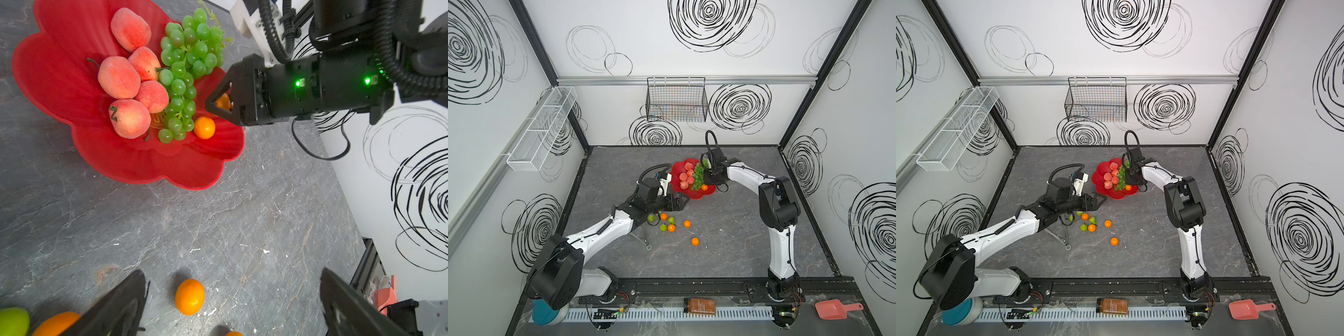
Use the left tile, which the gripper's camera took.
If you compare the loose tangerine at x=189, y=297 and the red scalloped fruit bowl at x=147, y=163, the one nearest the gripper jaws is the loose tangerine.
